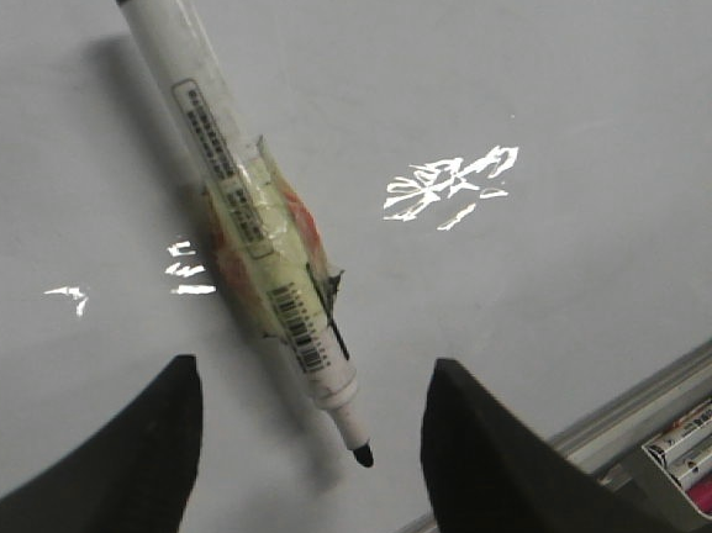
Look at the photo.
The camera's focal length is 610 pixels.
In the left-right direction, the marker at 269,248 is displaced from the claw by 1 centimeter to the left.
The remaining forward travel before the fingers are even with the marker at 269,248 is 4 centimeters.
